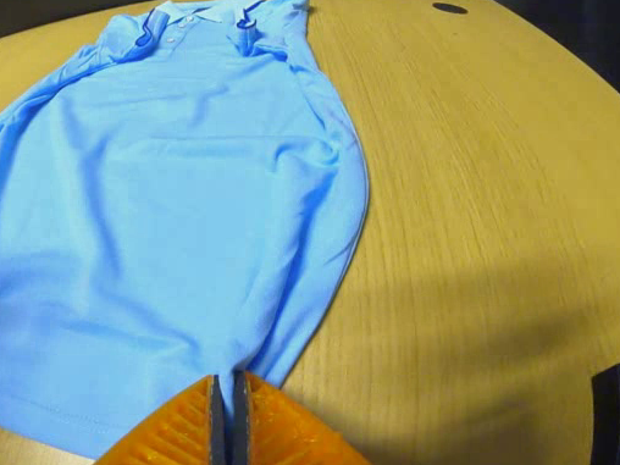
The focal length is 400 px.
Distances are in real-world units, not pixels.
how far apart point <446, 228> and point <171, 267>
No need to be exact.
They're about 147 millimetres apart.
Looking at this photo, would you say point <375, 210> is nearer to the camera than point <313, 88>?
yep
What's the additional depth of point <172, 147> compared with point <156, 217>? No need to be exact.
Estimated 38 millimetres.
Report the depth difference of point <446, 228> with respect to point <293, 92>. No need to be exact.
Estimated -88 millimetres.
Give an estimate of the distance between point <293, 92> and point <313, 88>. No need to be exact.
Approximately 16 millimetres.
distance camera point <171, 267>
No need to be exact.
About 189 millimetres.
